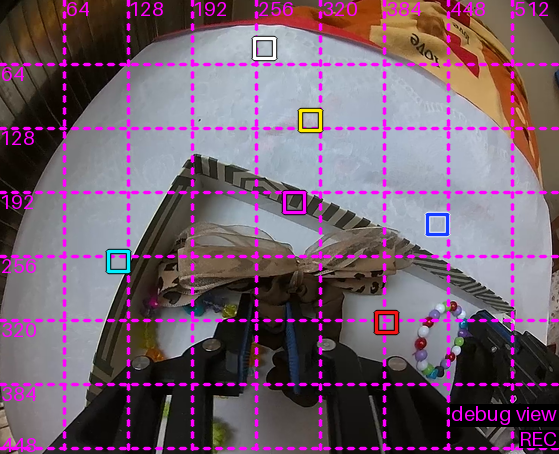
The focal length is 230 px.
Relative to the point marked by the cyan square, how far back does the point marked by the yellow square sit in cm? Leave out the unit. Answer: 5.4
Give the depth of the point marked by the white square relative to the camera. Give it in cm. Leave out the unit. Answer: 17.0
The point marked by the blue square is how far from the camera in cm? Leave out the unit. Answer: 18.4
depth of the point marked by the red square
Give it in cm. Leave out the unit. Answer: 14.1
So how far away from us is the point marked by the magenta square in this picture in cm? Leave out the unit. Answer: 13.3
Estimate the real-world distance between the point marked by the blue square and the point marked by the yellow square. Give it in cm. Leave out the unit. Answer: 15.1
